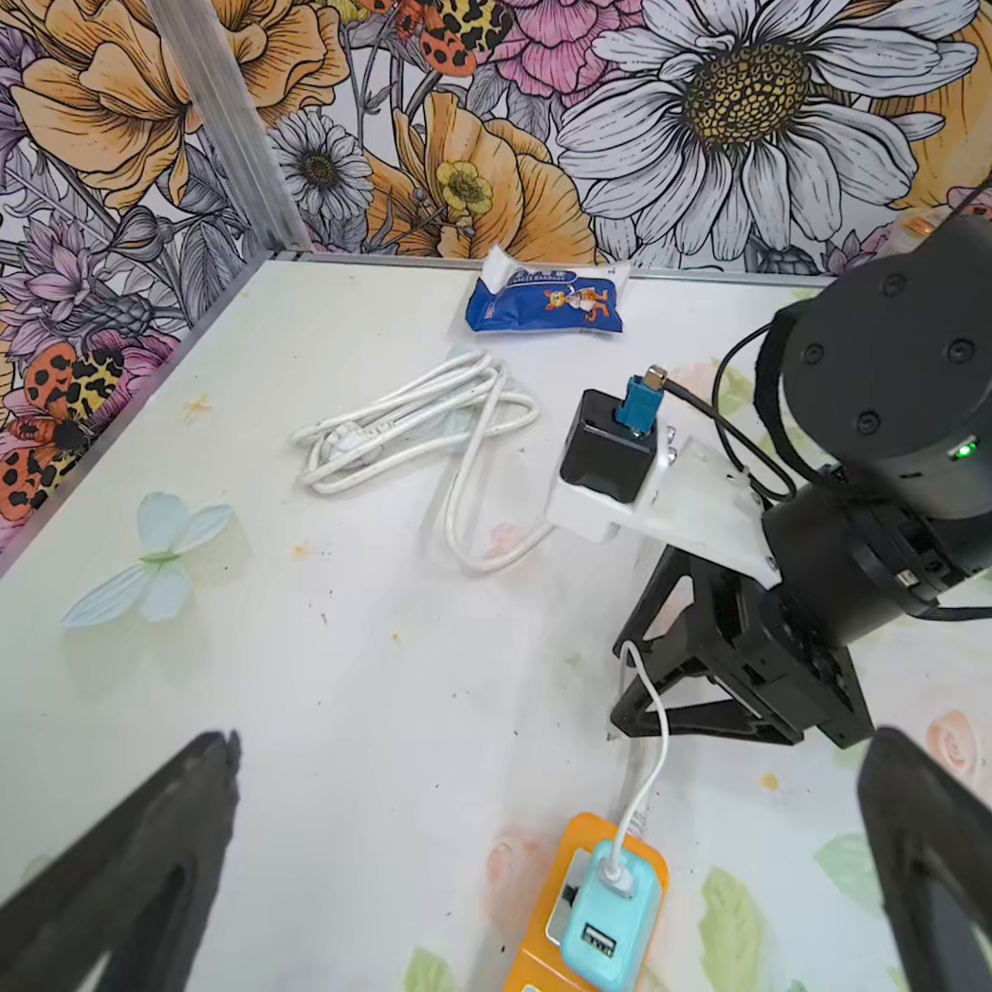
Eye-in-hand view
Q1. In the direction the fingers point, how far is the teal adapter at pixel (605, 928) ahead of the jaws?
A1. 2.6 inches or so.

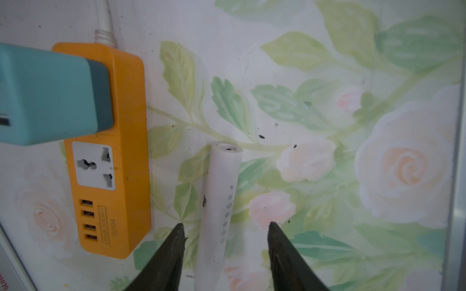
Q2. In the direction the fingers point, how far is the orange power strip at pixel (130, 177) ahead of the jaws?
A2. 1.7 inches or so.

